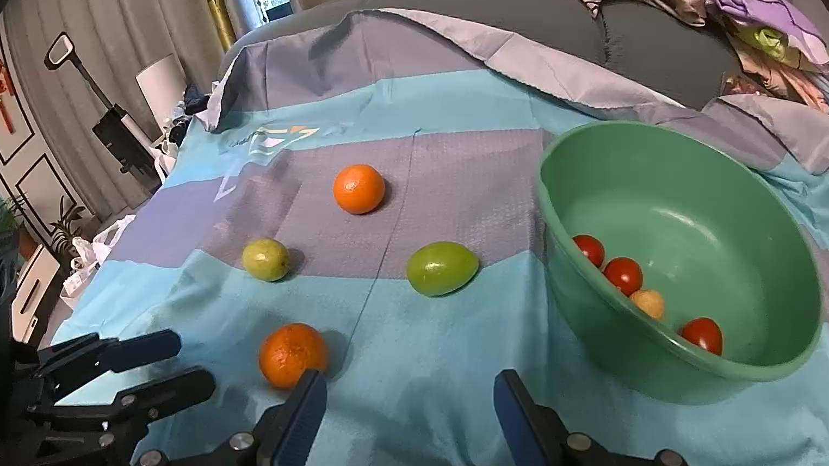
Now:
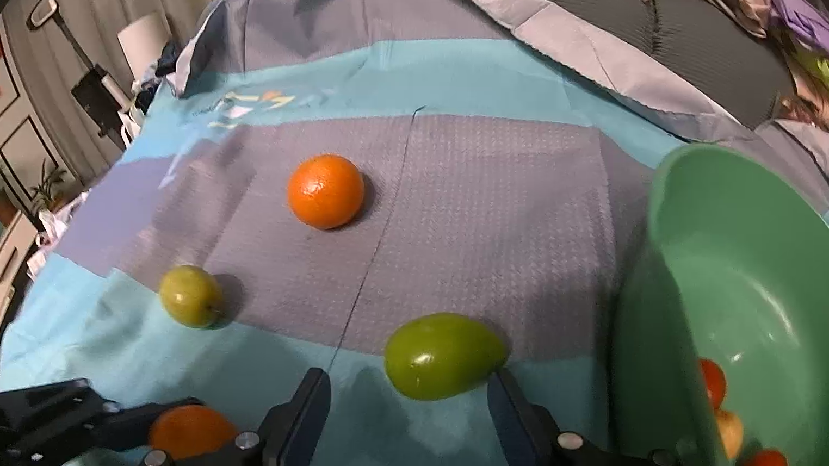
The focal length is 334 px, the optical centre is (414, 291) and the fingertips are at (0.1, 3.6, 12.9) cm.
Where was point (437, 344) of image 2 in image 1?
[440, 257]
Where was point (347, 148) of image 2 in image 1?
[370, 161]
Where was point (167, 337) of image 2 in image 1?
[246, 292]
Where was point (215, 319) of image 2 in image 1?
[285, 274]
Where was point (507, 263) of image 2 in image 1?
[482, 219]
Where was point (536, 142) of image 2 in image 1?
[499, 144]
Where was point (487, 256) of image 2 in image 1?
[469, 217]
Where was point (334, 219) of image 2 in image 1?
[366, 206]
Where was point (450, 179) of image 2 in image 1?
[442, 175]
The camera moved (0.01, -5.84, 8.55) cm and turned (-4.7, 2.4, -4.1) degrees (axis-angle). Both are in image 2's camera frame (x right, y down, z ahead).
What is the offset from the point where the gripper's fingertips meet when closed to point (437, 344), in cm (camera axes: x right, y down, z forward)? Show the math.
In image 1: (440, 257)
Lens distortion: small
Corrected for the turn = (440, 257) rotated by (4.7, -2.4, 4.1) degrees = (430, 231)
Parallax in y = 231 − 344 = -113 px
Pixels from centre = 231 − 291 = -60 px
Depth = (focal length × move down − pixels from centre × move ahead) ÷ parallax = (334 × (-5.84) − (-60) × 8.55) ÷ (-113) = (-1950.56 − (-513)) ÷ (-113) = -1437.56 ÷ (-113) = 12.7 cm
Right of the camera = (x − centre x) × depth ÷ focal length = (437 − 414) × 12.7 ÷ 334 = 0.9 cm
Down from the camera = (y − centre y) × depth ÷ focal length = (344 − 291) × 12.7 ÷ 334 = 2.0 cm
Offset = (right, down, depth) − fingertips = (0.9, 2.0, 12.7) − (0.1, 3.6, 12.9) = (0.8, -1.6, -0.2) cm
Between the fingers? maybe
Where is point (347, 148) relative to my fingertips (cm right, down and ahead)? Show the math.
In image 1: (370, 161)
Lens distortion: small
Corrected for the turn = (370, 161) rotated by (4.7, -2.4, 4.1) degrees = (365, 124)
Parallax in y = 124 − 148 = -24 px
Pixels from centre = 124 − 291 = -167 px
Depth = (focal length × move down − pixels from centre × move ahead) ÷ parallax = (334 × (-5.84) − (-167) × 8.55) ÷ (-24) = (-1950.56 − (-1427.85)) ÷ (-24) = -522.71 ÷ (-24) = 21.8 cm
Right of the camera ≈ -4.7 cm
Down from the camera ≈ -10.1 cm
Offset = (right, down, depth) − fingertips = (-4.7, -10.1, 21.8) − (0.1, 3.6, 12.9) = (-4.8, -13.7, 8.9) cm
Between the fingers? no
